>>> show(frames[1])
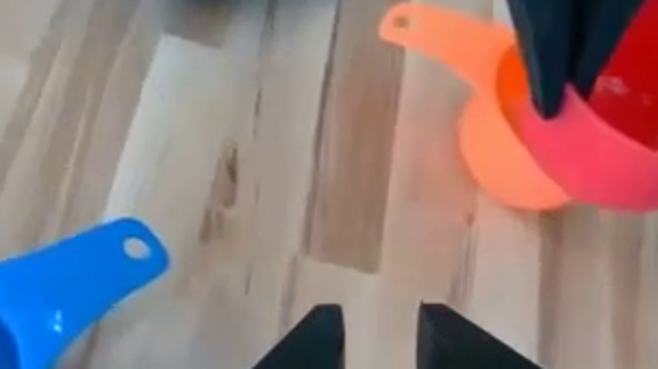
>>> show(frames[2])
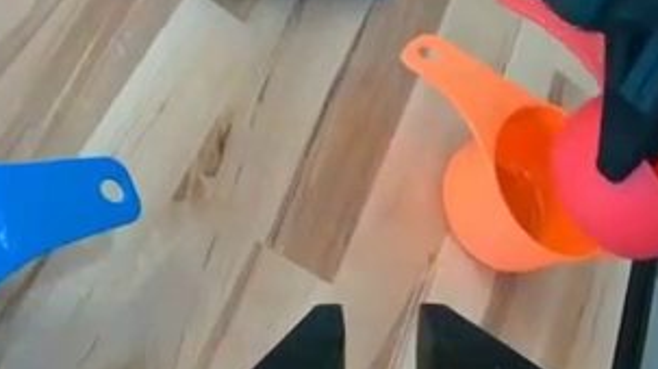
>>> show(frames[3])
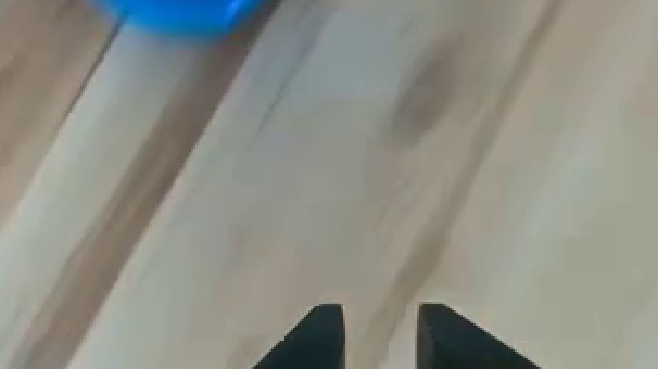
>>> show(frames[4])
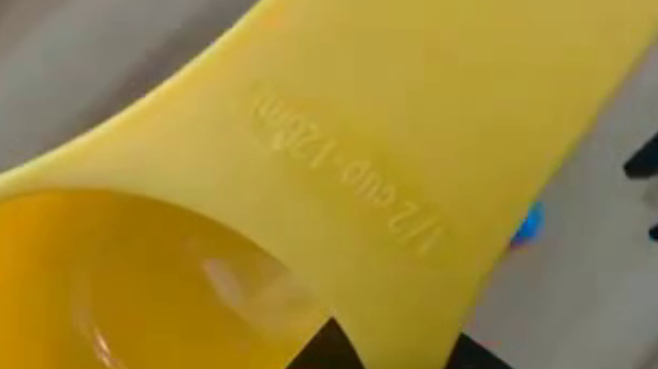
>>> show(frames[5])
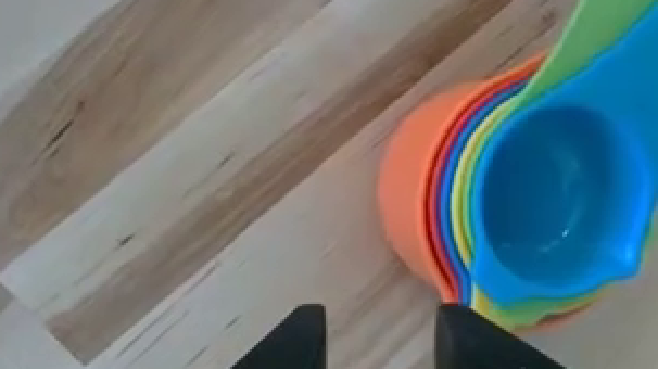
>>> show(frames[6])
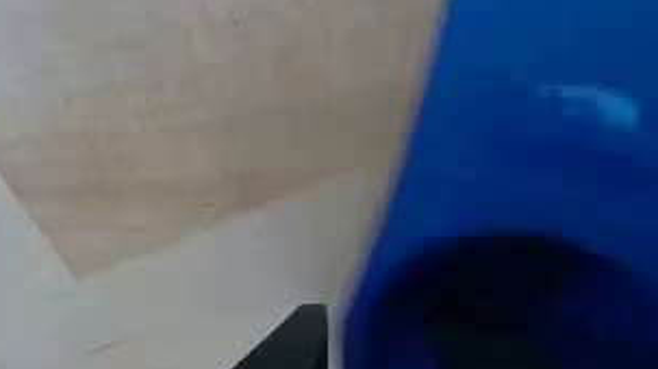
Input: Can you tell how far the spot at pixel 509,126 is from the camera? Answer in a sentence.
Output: The camera is separated from the spot at pixel 509,126 by 9.8 cm.
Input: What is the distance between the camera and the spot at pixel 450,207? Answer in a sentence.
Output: The distance from the camera to the spot at pixel 450,207 is 10.3 cm.
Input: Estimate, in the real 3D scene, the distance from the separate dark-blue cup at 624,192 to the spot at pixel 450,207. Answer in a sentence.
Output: The straight-line distance between the separate dark-blue cup at 624,192 and the spot at pixel 450,207 is 2.4 cm.
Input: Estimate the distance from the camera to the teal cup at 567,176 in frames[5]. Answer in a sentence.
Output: Along the camera's viewing axis, the teal cup at 567,176 in frames[5] is 23.7 cm out.
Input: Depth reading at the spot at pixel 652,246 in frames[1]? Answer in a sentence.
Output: Relative to the camera, the spot at pixel 652,246 in frames[1] sits at a depth of 40.1 cm.
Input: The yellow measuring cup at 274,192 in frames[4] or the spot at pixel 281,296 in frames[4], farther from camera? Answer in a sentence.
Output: Comparing how far the yellow measuring cup at 274,192 in frames[4] and the spot at pixel 281,296 in frames[4] are from the camera, the farther is the spot at pixel 281,296 in frames[4].
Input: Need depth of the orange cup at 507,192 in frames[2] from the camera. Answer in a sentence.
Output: Along the camera's viewing axis, the orange cup at 507,192 in frames[2] is 36.1 cm out.
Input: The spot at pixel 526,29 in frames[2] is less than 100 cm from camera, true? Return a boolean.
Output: true
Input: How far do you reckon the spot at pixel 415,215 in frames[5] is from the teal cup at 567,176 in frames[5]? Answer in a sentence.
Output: The vector from the spot at pixel 415,215 in frames[5] to the teal cup at 567,176 in frames[5] has a length of 5.6 cm.
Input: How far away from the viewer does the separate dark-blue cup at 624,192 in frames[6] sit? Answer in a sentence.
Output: Judging by eye, the separate dark-blue cup at 624,192 in frames[6] is 10.0 cm from the camera.
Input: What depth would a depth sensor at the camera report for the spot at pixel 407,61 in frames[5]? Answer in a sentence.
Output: The distance from the camera to the spot at pixel 407,61 in frames[5] is 27.0 cm.
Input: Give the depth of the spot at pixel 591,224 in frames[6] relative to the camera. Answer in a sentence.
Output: The estimated depth of the spot at pixel 591,224 in frames[6] from the camera is 10.1 cm.
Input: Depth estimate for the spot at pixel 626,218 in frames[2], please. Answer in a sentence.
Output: Along the camera's viewing axis, the spot at pixel 626,218 in frames[2] is 28.9 cm out.
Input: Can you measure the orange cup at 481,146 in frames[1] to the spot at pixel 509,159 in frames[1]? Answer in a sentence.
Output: The 3D distance between the orange cup at 481,146 in frames[1] and the spot at pixel 509,159 in frames[1] comes to 2.1 cm.
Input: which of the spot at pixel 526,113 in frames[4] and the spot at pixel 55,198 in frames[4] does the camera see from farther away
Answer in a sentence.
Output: Measured from the camera, the farther of the spot at pixel 526,113 in frames[4] and the spot at pixel 55,198 in frames[4] is the spot at pixel 55,198 in frames[4].
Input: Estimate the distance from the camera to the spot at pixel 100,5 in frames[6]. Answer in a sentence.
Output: The camera sees the spot at pixel 100,5 in frames[6] at a depth of 9.8 cm.
